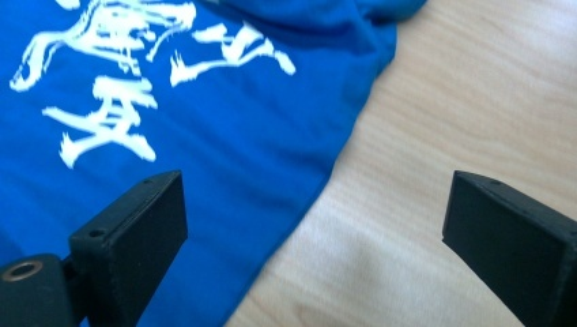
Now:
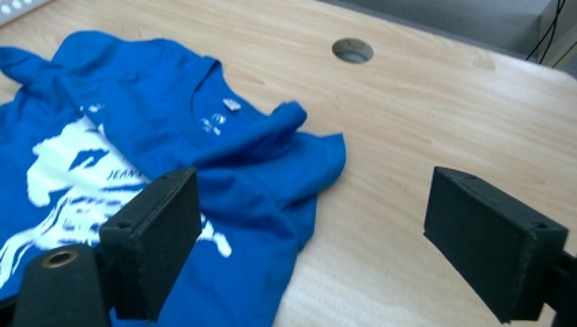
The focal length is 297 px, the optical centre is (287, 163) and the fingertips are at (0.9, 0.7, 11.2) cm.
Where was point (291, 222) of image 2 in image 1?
[374, 35]
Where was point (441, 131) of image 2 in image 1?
out of view
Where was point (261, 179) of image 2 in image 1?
out of view
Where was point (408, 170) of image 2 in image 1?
[505, 11]
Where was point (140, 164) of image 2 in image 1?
out of view
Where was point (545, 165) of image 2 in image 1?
out of view
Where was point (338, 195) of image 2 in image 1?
[419, 29]
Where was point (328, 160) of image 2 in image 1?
out of view
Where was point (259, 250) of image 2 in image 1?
[332, 67]
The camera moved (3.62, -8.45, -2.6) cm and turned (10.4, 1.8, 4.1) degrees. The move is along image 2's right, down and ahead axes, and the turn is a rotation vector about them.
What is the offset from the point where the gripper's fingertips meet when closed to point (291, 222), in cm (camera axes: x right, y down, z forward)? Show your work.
Match in image 1: (374, 35)
Lens distortion: small
Corrected for the turn = (374, 35) rotated by (-10.4, -1.8, -4.1) degrees = (352, 91)
Parallax in y = 91 - 222 = -131 px
Pixels from centre = 91 - 163 = -72 px
Depth = (focal length * move down - pixels from centre * move ahead) / parallax = (297 * (-8.45) - (-72) * (-2.6)) / (-131) = (-2509.65 - 187.2) / (-131) = -2696.85 / (-131) = 20.6 cm
Right of the camera = (x - centre x) * depth / focal length = (291 - 287) * 20.6 / 297 = 0.3 cm
Down from the camera = (y - centre y) * depth / focal length = (222 - 163) * 20.6 / 297 = 4.1 cm
From the fingertips = (right, down, depth) - fingertips = (0.3, 4.1, 20.6) - (0.9, 0.7, 11.2) = (-0.6, 3.4, 9.4) cm
Between the fingers? no
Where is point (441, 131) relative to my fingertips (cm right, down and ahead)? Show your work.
Match in image 1: out of view, so can't triangulate
Estimated depth ≈ 28.2 cm
Right of the camera = (x - centre x) * depth / focal length = (441 - 287) * 28.2 / 297 = 14.6 cm
Down from the camera = (y - centre y) * depth / focal length = (131 - 163) * 28.2 / 297 = -3.0 cm
From the fingertips = (right, down, depth) - fingertips = (14.6, -3.0, 28.2) - (0.9, 0.7, 11.2) = (13.7, -3.7, 17.0) cm
Between the fingers? no
